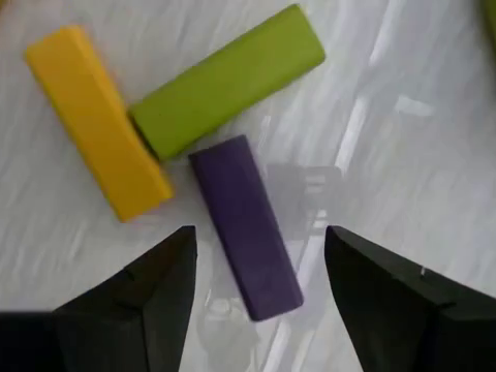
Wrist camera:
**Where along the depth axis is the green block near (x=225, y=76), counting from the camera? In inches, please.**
5.0 inches.

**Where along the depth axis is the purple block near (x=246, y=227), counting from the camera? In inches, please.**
5.3 inches.

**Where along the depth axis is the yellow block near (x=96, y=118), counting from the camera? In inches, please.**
5.1 inches.

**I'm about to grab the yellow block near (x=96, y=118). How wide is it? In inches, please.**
0.9 inches.

